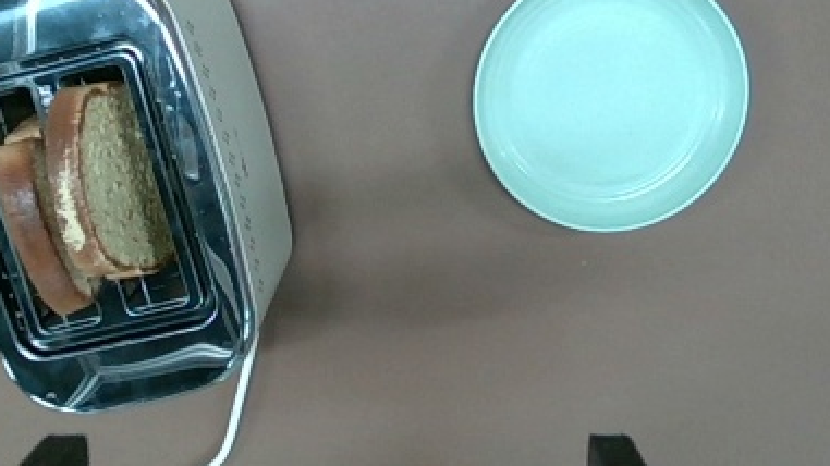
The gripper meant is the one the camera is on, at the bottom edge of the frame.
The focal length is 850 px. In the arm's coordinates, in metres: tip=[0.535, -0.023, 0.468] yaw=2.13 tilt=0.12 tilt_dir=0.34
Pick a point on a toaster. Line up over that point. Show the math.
Toaster: pixel (42, 31)
Where the gripper would land: (397, 80)
Error right in the picture ≈ -0.182 m
Error up in the picture ≈ 0.057 m
Picture right, in the arm's axes = (cos(yaw), sin(yaw)) = (cos(2.13), sin(2.13)) = (-0.531, 0.848)
Picture up, in the arm's axes = (-sin(yaw), cos(yaw)) = (-0.848, -0.531)
Move = error right × picture right + error up × picture up = -0.182 × (-0.531, 0.848) + 0.057 × (-0.848, -0.531) = (0.048, -0.185) m
Goal = tip + move = (0.535, -0.023) + (0.048, -0.185) = (0.583, -0.208) m
Distance to move = √(0.048² + (-0.185)²) = 0.191 m
Lined up already (within 0.02 m)? 0.191 ≥ 0.02, so no
